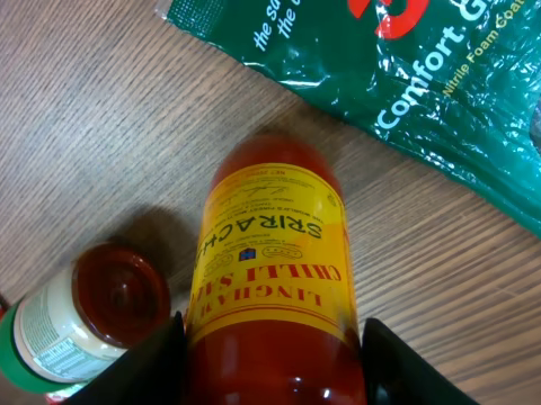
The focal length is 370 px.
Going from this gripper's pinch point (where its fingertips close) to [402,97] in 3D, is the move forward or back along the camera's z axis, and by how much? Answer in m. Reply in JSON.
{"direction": "forward", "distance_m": 0.057}

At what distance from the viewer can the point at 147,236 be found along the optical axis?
231mm

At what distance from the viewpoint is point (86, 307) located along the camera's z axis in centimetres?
18.3

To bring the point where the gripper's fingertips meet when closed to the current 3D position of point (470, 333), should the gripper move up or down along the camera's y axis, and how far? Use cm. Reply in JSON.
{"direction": "down", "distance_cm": 4.9}

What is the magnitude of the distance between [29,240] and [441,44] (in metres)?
0.267

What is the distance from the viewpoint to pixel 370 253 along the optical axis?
0.213 m

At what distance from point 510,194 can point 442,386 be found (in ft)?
0.444

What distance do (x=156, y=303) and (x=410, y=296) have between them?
0.155m

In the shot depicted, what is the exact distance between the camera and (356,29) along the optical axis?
0.145 meters

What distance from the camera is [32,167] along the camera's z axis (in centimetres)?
21.9

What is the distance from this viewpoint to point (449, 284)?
8.45 inches

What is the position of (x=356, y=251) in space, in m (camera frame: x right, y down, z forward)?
(0.051, 0.029, 0.213)

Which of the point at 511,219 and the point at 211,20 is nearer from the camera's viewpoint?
the point at 211,20

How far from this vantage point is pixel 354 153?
0.613 feet

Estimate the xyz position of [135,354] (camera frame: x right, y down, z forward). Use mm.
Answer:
(-26, 30, 72)

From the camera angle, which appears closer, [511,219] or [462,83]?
[462,83]

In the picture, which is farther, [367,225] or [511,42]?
[367,225]

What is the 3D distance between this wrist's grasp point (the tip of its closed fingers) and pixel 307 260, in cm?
2.1

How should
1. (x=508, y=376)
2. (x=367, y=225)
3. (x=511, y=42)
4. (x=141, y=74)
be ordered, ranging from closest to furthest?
(x=511, y=42) → (x=141, y=74) → (x=367, y=225) → (x=508, y=376)

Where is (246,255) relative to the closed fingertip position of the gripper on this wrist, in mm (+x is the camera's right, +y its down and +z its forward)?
(-7, -21, 1)

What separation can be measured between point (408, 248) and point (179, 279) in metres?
0.145

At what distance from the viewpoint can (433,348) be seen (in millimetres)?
240

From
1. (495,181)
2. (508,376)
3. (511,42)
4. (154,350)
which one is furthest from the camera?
(508,376)

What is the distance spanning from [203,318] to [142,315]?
0.451 feet

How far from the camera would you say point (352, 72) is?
0.152 metres

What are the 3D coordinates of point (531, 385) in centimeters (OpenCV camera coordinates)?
(17.6, 12.4, 24.3)

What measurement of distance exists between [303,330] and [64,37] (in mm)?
185
